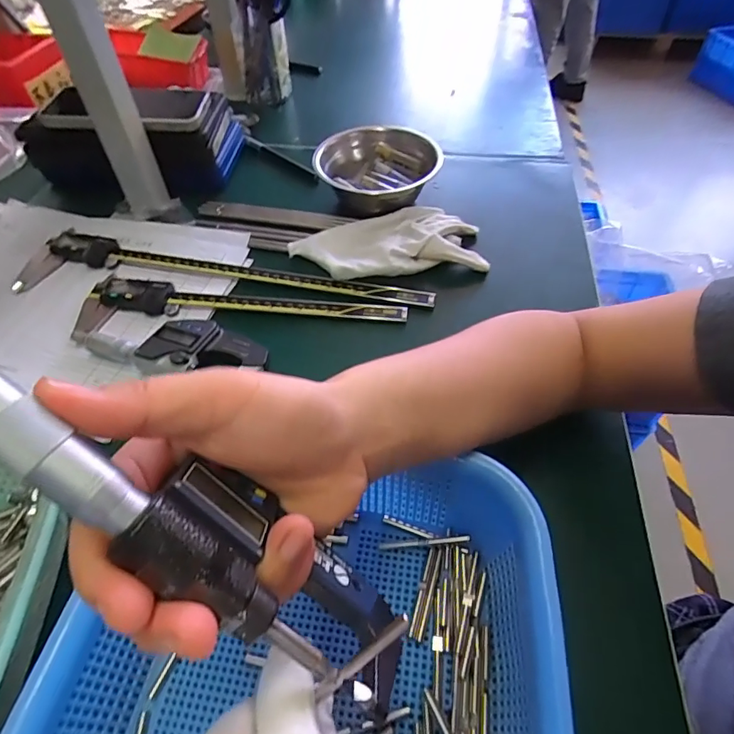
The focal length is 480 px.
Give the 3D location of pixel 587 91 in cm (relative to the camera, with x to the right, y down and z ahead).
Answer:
(94.9, -118.4, 207.4)

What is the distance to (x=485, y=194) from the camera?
1.712ft

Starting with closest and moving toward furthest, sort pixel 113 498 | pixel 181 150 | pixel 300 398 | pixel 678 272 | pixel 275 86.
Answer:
pixel 113 498 → pixel 300 398 → pixel 181 150 → pixel 275 86 → pixel 678 272

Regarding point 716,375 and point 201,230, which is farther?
point 201,230

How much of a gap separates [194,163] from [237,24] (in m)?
0.231

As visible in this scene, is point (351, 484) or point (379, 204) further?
point (379, 204)

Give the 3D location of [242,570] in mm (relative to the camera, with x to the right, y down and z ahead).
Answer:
(-38, 63, 148)

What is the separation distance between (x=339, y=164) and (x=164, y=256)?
0.203 metres

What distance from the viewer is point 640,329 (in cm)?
27.6

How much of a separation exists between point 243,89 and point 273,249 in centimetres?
33.6

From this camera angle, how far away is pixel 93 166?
475 mm

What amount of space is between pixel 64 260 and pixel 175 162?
0.144 m

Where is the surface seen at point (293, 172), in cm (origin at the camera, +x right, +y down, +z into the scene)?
(-8.4, -22.4, 55.7)

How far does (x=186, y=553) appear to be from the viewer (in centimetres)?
14.1

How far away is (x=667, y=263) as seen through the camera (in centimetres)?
97.8

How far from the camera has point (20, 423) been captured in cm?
12.8

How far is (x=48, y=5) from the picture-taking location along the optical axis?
0.352 metres

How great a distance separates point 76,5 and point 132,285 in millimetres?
205

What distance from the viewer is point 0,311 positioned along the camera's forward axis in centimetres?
42.1

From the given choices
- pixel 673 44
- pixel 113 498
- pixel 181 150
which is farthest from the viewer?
pixel 673 44

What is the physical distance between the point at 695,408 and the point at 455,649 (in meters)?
0.189

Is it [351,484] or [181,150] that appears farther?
[181,150]

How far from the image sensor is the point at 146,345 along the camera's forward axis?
36.7cm
